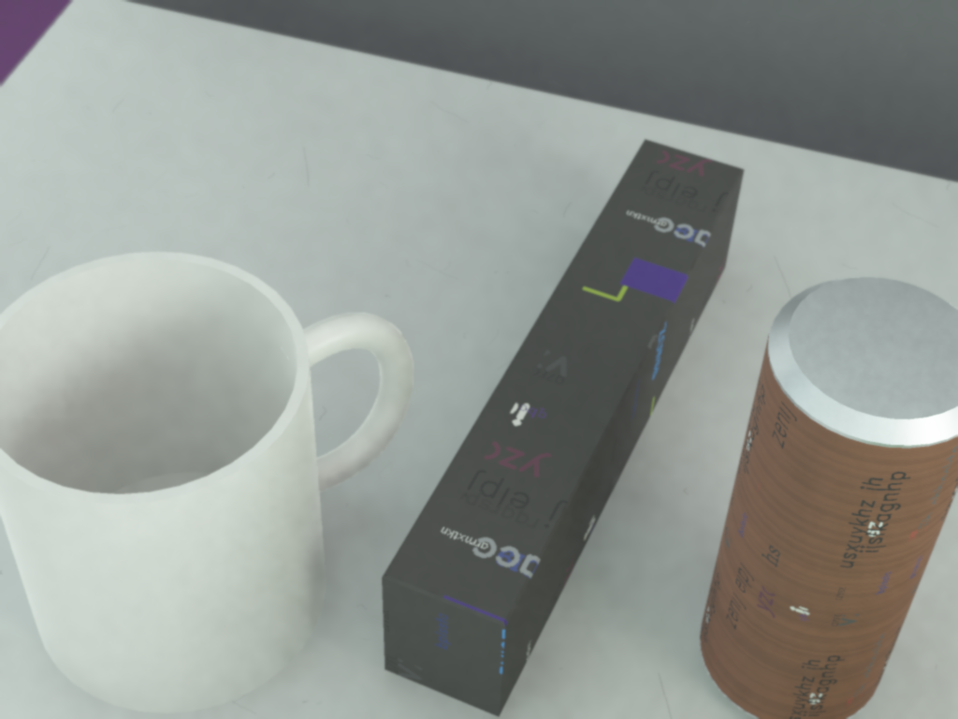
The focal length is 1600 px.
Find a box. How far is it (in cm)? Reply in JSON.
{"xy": [558, 432], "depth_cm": 46.2}
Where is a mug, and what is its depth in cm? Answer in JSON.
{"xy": [162, 417], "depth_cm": 48.4}
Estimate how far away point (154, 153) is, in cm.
61.4
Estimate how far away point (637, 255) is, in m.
0.513
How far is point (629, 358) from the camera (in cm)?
48.3
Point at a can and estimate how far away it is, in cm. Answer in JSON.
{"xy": [834, 498], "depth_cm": 37.4}
